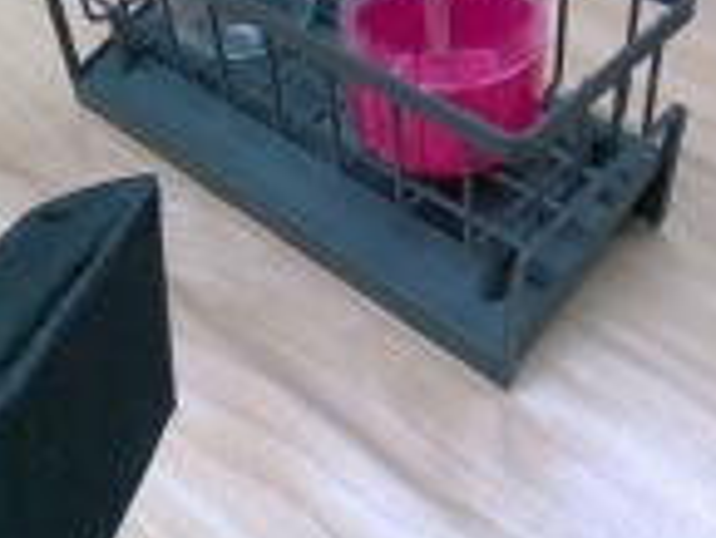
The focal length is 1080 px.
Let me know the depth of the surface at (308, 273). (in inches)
approximately 15.1in
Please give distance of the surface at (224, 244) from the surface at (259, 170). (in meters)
approximately 0.030m
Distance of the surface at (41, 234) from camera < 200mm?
yes
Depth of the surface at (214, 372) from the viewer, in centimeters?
approximately 35.7cm
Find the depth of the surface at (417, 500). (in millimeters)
approximately 320mm
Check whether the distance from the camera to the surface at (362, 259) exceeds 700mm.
no
